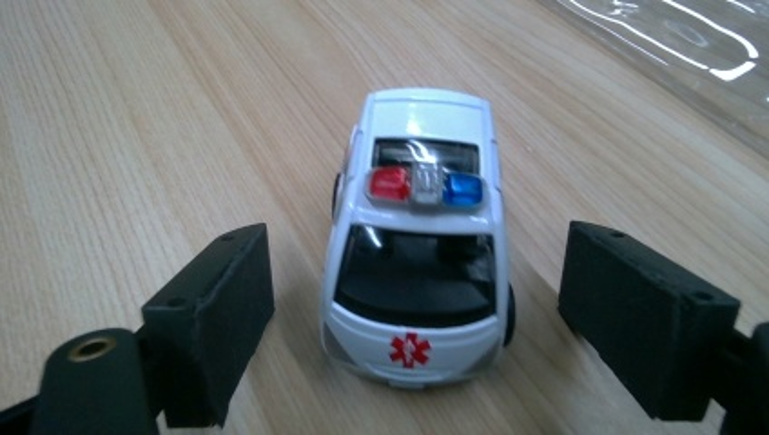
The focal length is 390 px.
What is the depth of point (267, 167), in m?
0.127
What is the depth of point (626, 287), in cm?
7.1
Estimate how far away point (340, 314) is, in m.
0.085
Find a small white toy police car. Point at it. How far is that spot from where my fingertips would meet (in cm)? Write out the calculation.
Where the fingertips would meet: at (414, 247), depth ≈ 11.2 cm
Small white toy police car: at (418, 303), depth ≈ 8.3 cm
Ahead = object depth − fingertip depth = 8.3 − 11.2 = -2.9 cm
Right of the fingertips ≈ -0.2 cm
Down from the fingertips ≈ 1.0 cm
Total distance = √(ahead² + right² + down²) = √((-2.9)² + (-0.2)² + 1.0²) = 3.1 cm
